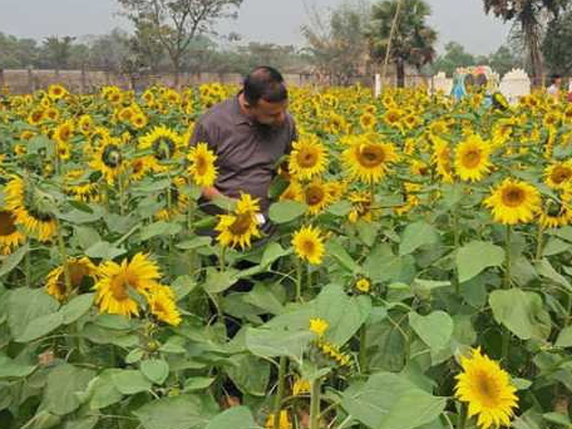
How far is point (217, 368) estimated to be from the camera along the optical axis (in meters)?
1.94

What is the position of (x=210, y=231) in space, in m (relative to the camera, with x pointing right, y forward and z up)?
(-0.29, 2.95, -0.06)

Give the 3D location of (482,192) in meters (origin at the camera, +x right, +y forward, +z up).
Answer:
(0.58, 2.34, 0.07)

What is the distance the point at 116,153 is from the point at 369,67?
98.3 ft

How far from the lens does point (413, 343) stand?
191cm

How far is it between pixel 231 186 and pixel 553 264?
47.8 inches

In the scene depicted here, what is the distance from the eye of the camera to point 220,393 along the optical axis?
215 centimetres

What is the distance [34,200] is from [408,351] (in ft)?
3.11

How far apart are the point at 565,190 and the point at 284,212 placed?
0.93m

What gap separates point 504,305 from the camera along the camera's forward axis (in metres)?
1.87

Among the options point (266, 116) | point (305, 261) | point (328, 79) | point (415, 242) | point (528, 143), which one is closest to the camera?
point (415, 242)

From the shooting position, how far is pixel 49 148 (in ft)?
10.9

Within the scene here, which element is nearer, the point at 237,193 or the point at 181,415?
the point at 181,415

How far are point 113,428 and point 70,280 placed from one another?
359mm

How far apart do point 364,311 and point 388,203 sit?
1.13 metres

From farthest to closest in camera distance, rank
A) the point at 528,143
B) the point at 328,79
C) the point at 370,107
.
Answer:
the point at 328,79 > the point at 370,107 > the point at 528,143

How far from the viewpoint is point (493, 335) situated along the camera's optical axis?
224cm

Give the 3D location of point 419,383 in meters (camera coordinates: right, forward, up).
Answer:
(0.26, 1.56, -0.33)

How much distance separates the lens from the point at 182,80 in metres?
26.2

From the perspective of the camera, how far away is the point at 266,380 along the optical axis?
1729 millimetres

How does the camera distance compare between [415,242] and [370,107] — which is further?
[370,107]

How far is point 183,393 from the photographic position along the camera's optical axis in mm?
1410

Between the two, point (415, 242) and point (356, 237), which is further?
point (356, 237)
